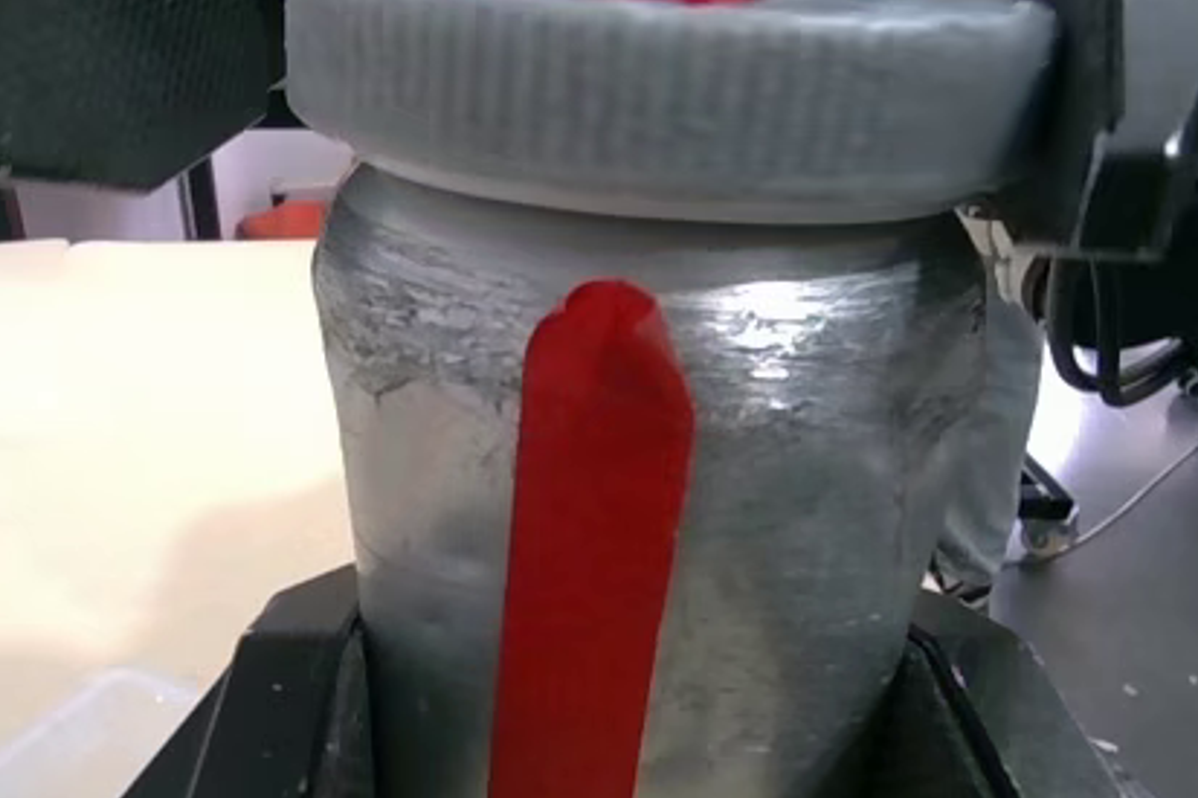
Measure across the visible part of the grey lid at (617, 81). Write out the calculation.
Real size ≈ 4.1 cm
Endpoints: (289, 59), (1030, 110)
Apparent size = √((1030 − 289)² + (110 − 59)²) = 743 px
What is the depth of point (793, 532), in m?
0.067
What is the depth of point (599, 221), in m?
0.063
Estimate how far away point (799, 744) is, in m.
0.076
